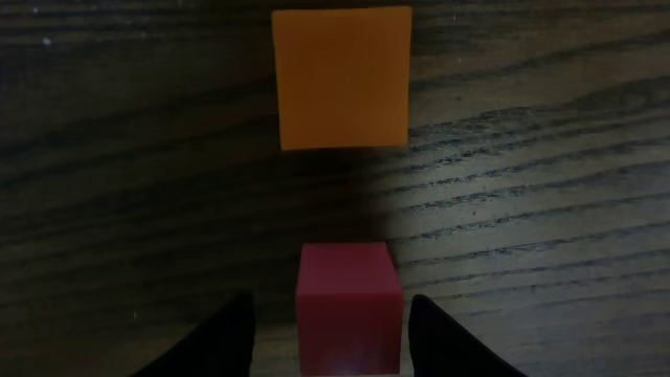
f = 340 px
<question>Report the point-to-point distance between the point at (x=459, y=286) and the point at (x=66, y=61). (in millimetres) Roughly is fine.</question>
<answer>129</answer>
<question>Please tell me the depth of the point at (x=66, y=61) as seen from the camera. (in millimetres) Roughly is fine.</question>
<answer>87</answer>
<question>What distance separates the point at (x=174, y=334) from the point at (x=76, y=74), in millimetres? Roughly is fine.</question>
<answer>84</answer>
